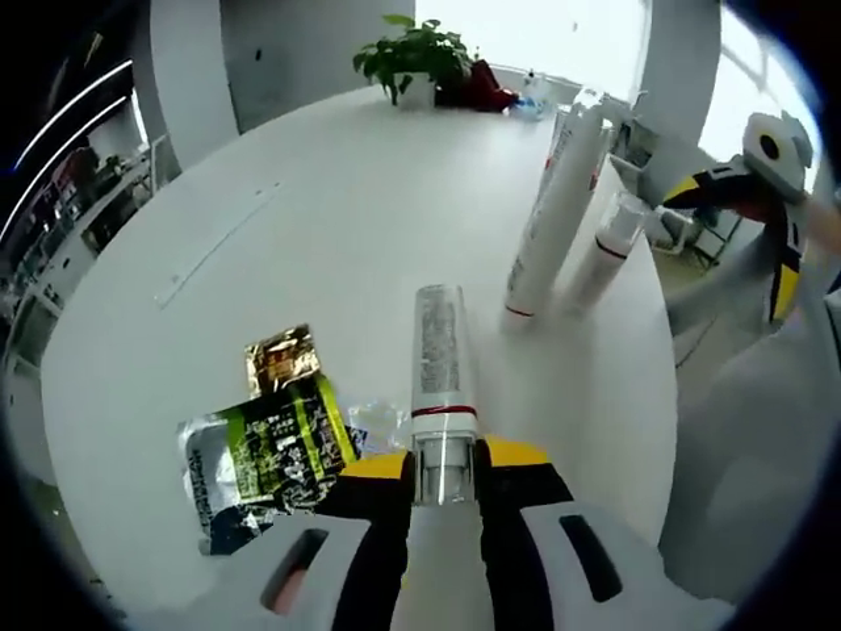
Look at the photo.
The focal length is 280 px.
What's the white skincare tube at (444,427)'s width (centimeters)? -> 2.6 cm
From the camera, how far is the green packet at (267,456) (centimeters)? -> 15.6 cm
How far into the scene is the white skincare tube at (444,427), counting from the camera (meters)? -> 0.106 m
